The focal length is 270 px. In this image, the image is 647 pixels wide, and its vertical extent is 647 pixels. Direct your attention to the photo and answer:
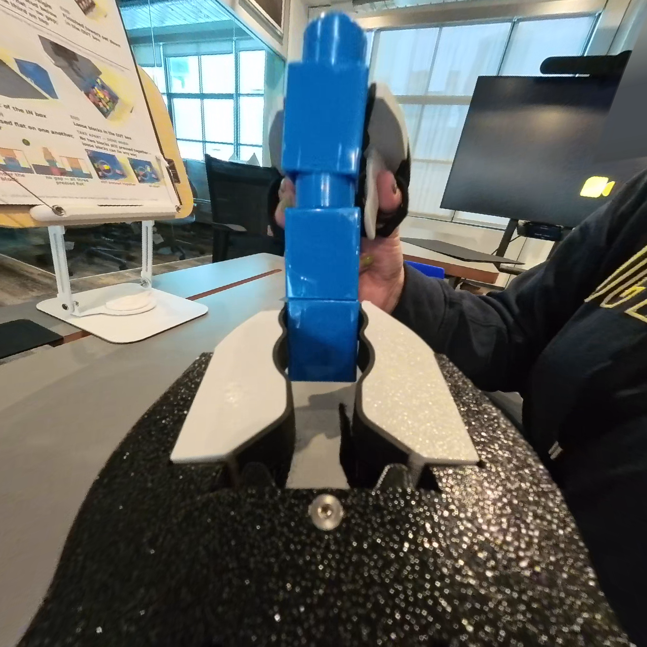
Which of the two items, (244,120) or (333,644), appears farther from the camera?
(244,120)

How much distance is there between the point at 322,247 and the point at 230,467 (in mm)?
82

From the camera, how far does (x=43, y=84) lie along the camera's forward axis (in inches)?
12.67

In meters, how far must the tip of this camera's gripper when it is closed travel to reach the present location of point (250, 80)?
5.487

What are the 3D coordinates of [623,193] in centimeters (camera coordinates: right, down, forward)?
(29.5, -12.7, 26.7)

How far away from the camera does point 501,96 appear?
212.4cm

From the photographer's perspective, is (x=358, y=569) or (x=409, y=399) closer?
(x=358, y=569)

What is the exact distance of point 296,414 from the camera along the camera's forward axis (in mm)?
300

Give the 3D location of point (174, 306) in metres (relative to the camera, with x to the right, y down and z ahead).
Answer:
(-0.273, -0.031, 0.495)

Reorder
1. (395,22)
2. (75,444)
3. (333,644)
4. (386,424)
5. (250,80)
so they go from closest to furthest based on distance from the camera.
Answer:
(333,644) < (386,424) < (75,444) < (395,22) < (250,80)

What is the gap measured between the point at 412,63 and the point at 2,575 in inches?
191.71

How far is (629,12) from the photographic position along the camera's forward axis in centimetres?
242.2

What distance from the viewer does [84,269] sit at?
2398 millimetres

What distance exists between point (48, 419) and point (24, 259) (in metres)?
3.353

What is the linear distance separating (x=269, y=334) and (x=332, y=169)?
0.222 ft

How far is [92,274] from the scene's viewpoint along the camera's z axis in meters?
2.353

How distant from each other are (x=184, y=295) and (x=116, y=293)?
11.5 centimetres

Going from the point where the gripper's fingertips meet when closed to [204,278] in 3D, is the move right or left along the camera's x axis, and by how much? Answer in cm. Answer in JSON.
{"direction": "left", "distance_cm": 29.1}

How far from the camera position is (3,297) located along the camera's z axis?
1.809m

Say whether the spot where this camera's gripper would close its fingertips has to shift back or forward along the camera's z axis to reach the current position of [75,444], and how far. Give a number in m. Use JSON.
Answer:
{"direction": "forward", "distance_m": 0.091}

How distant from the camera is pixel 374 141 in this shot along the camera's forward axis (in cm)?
14.3

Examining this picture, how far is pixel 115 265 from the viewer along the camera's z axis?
8.641 feet

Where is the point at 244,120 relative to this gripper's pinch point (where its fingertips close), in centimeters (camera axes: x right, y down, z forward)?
(-126.5, -322.7, 418.2)

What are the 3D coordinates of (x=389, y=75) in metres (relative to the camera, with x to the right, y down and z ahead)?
(0.852, -3.228, 3.530)

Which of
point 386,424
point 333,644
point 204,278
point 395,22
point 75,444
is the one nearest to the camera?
point 333,644

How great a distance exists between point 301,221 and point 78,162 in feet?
1.401

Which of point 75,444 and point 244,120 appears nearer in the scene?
point 75,444
